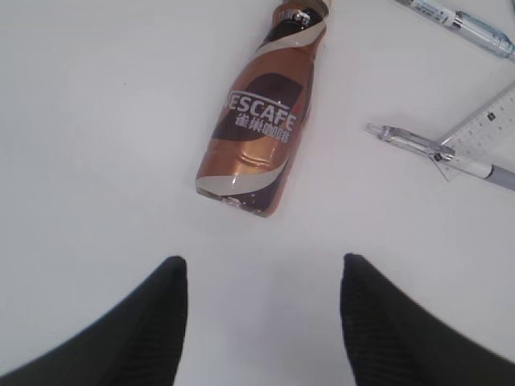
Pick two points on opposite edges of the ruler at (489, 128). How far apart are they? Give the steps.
True size: about 3.1 cm
Endpoints: (476, 111), (500, 142)
Size in pixels = sqrt((500 - 476)^2 + (142 - 111)^2) = 39 px
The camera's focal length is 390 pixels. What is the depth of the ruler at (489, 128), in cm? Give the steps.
Depth = focal length * true size / size in pixels = 390 * 3.1 / 39 = 31.0 cm
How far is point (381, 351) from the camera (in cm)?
8.7
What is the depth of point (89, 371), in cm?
6.5
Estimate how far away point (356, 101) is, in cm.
30.2
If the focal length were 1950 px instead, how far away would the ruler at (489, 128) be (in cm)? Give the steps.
Depth = focal length * true size / size in pixels = 1950 * 3.1 / 39 = 155.0 cm
